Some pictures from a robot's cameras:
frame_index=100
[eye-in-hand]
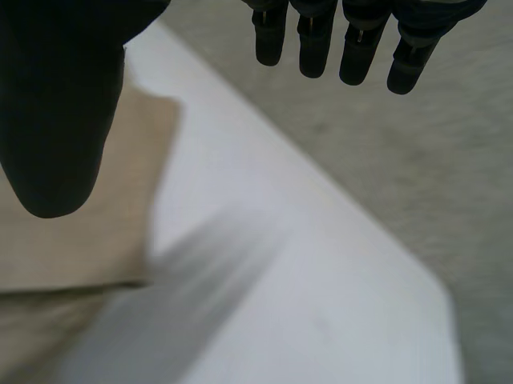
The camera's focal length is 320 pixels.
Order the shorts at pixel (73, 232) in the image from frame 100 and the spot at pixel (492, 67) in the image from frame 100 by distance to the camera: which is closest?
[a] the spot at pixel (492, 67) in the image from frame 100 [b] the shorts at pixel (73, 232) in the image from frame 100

b

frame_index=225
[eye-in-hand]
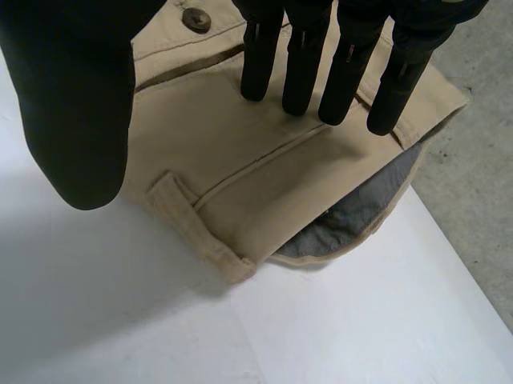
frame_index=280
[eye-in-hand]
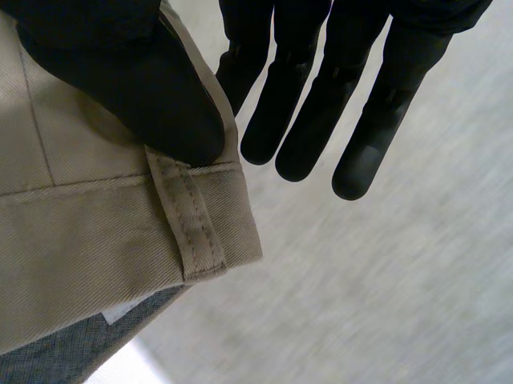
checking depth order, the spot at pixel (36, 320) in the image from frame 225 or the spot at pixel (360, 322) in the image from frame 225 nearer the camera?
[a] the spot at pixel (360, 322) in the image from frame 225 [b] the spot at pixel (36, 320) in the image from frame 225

b

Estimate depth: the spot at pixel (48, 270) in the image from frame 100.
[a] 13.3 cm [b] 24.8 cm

b

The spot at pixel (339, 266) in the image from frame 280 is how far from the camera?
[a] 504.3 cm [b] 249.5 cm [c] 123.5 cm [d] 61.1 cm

d

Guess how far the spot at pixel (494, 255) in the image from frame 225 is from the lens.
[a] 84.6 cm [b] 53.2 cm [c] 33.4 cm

b

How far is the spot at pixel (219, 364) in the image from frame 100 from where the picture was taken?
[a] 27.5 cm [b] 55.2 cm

a

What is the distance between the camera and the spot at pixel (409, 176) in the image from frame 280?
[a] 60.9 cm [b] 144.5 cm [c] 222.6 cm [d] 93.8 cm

a

